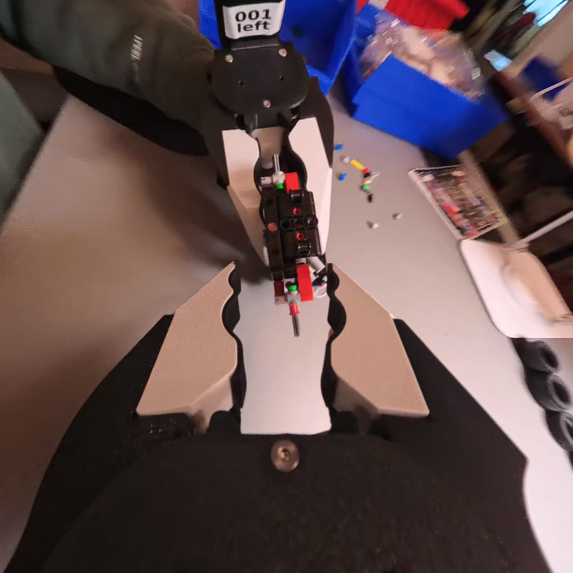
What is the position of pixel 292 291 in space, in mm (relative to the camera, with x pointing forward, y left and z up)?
(153, -4, -3)

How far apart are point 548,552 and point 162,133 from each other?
0.562m

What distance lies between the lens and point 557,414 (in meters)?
0.295

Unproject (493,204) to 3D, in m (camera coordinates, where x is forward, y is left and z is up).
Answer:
(0.522, -0.449, 0.178)

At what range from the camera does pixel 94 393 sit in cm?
6.5

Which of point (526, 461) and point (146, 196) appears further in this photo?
point (526, 461)

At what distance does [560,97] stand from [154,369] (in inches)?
22.92

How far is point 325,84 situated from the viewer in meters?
0.370

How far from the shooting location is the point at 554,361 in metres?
0.323

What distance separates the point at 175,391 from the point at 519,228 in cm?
252.2

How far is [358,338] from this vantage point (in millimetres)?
82

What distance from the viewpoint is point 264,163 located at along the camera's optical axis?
8.47 inches

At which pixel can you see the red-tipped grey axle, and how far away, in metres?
(294, 319), 0.170 metres

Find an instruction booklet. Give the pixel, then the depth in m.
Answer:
(459, 201), 0.466 m

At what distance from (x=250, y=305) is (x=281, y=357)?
5.5 centimetres

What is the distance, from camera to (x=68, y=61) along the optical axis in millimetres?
231

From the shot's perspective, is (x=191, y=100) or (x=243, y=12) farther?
(x=191, y=100)

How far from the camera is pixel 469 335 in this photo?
31.5cm

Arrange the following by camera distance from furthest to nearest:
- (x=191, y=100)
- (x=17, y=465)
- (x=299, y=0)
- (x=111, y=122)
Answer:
1. (x=299, y=0)
2. (x=111, y=122)
3. (x=191, y=100)
4. (x=17, y=465)
